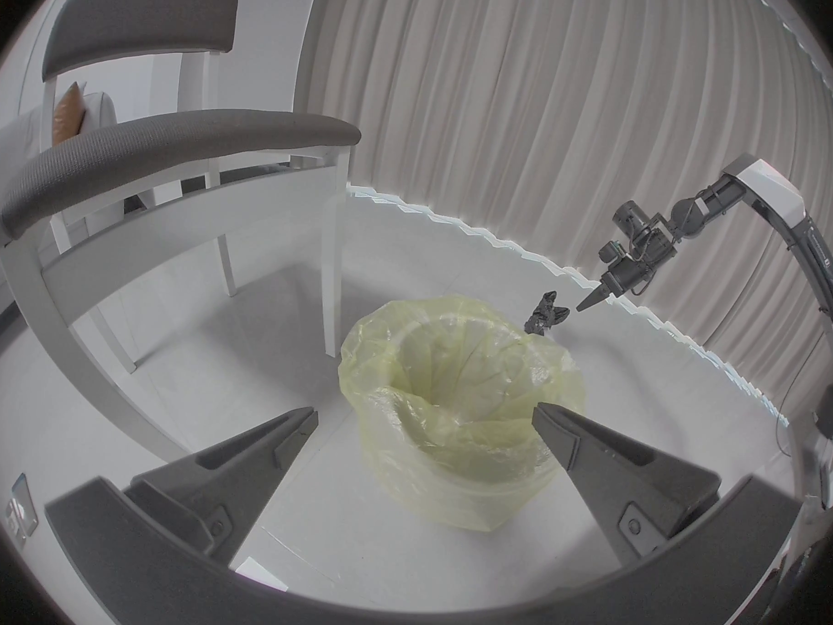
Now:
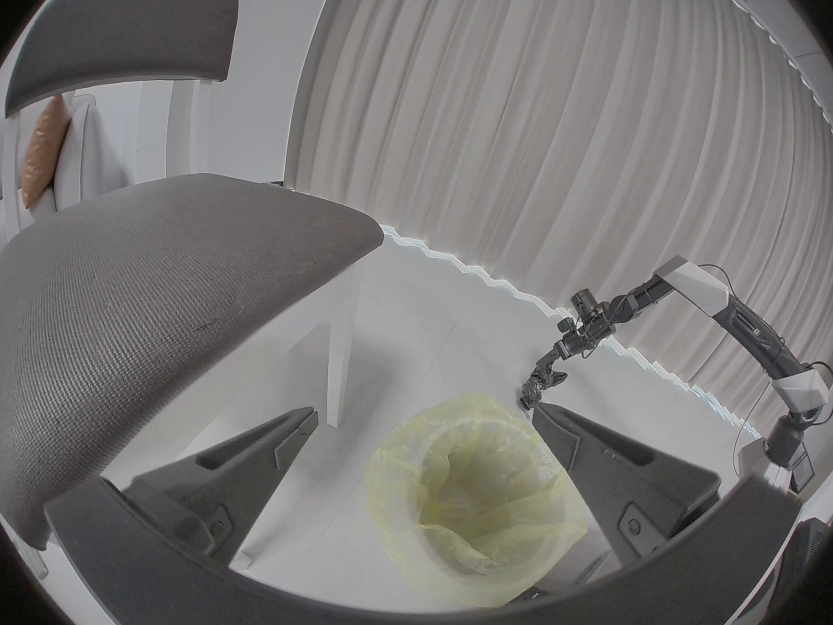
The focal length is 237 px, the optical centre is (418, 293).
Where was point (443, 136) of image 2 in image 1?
[441, 103]
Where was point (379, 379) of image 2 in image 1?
hidden
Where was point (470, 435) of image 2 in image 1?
[455, 332]
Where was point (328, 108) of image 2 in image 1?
[328, 87]
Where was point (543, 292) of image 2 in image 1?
[550, 251]
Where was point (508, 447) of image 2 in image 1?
[499, 353]
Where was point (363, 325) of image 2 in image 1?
[366, 275]
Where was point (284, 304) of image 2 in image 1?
[269, 142]
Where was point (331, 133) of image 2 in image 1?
[333, 111]
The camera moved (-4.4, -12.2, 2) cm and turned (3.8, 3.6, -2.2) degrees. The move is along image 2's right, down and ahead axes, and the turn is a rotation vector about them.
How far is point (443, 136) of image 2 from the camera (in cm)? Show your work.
In image 1: (441, 103)
Lens distortion: too large to triangulate
Depth by eye ≈ 120.6 cm
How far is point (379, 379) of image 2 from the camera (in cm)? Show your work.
In image 1: hidden, so can't triangulate
Depth by eye ≈ 60.5 cm
